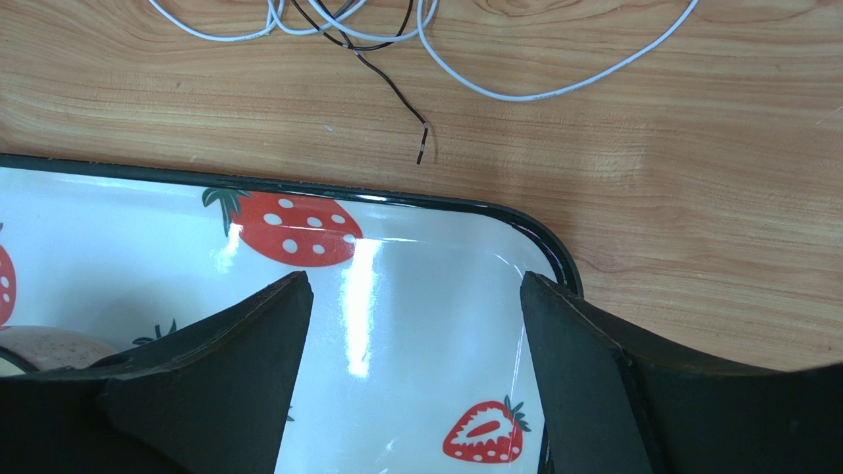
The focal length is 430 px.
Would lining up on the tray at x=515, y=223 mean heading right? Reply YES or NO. YES
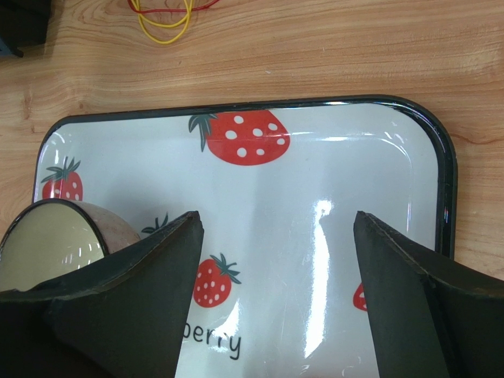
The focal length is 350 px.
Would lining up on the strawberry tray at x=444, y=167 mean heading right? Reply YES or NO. YES
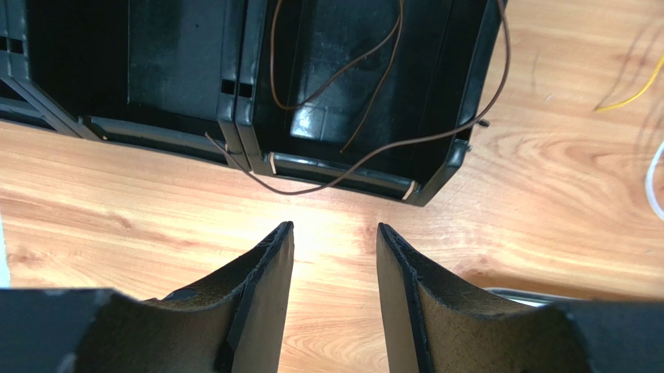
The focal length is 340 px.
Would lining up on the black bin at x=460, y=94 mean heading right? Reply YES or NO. YES
